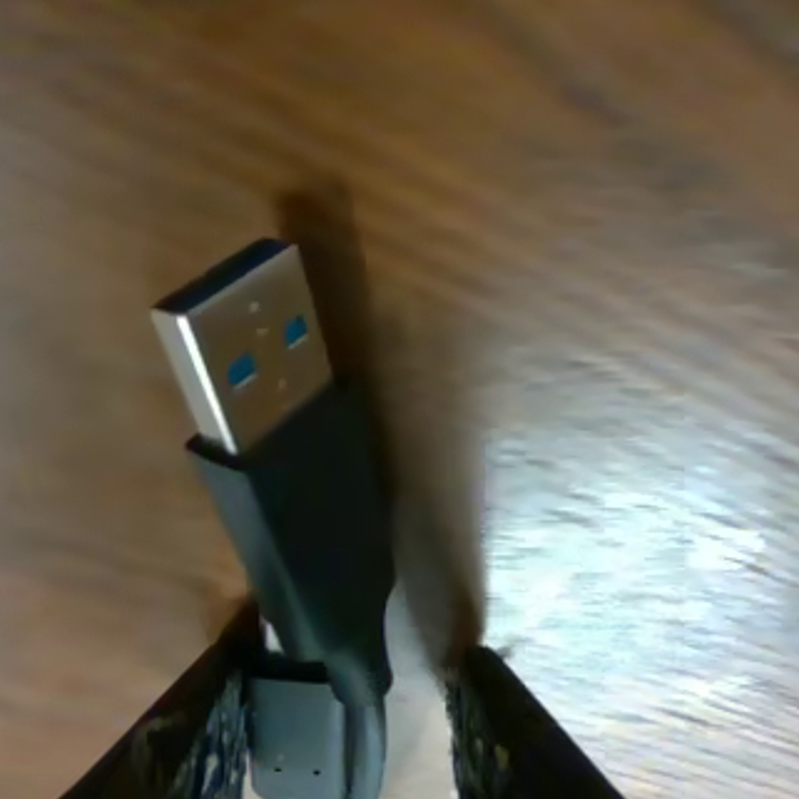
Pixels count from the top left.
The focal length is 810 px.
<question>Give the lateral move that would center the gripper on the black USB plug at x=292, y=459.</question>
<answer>0.6 cm left.</answer>
